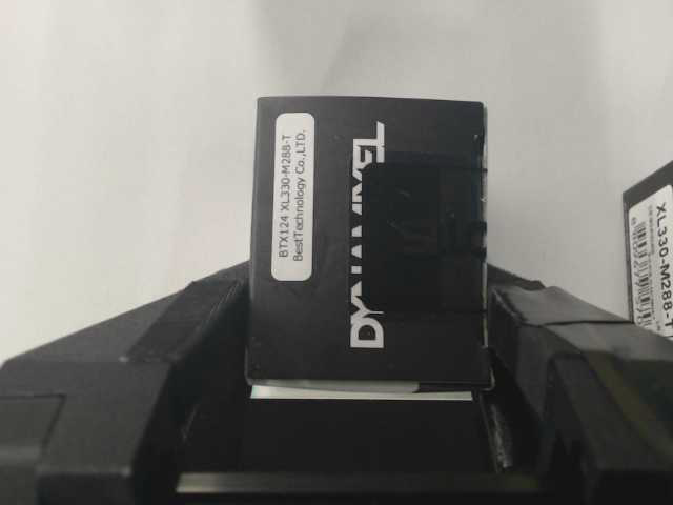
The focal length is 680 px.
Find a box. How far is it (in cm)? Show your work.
Pixel: (368, 258)
Opposite edges: (368, 380), (374, 98)
Span in pixels = √((374 − 368)² + (380 − 98)²) = 282 px
True span ≈ 5.6 cm
Distance from the camera = focal length × true span ÷ span in pixels = 680 × 5.6 ÷ 282 = 13.5 cm
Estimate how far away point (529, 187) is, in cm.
19.8
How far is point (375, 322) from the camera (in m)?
0.130
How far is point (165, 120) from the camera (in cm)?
19.8
